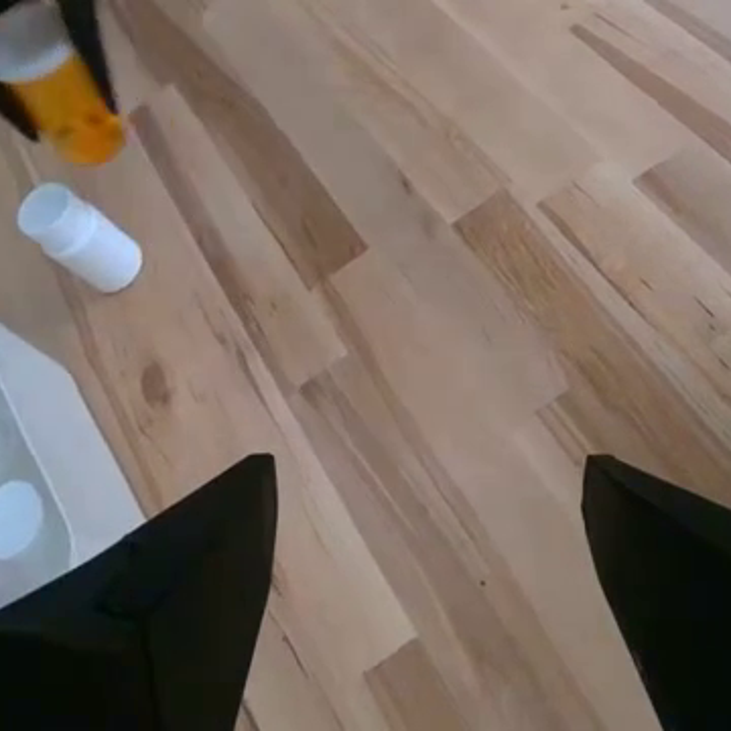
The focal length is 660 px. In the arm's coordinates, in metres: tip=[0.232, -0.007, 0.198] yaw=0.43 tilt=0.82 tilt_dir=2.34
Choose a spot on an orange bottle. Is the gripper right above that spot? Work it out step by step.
Orange bottle: at (63, 98)
Spot straight below the gripper: (561, 584)
Gap right in the image ≈ -0.195 m
Gap up in the image ≈ 0.216 m
Image right, in the arm's axes = (cos(yaw), sin(yaw)) = (cos(0.43), sin(0.43)) = (0.909, 0.417)
Image up, in the arm's axes = (-sin(yaw), cos(yaw)) = (-0.417, 0.909)
Move = gap right * image right + gap up * image up = -0.195 * (0.909, 0.417) + 0.216 * (-0.417, 0.909) = (-0.267, 0.115) m
Target = tip + move = (0.232, -0.007) + (-0.267, 0.115) = (-0.035, 0.108) m
Distance to move = sqrt((-0.267)^2 + 0.115^2) = 0.291 m
Lined up (within 0.02 m)? 0.291 >= 0.02, so no
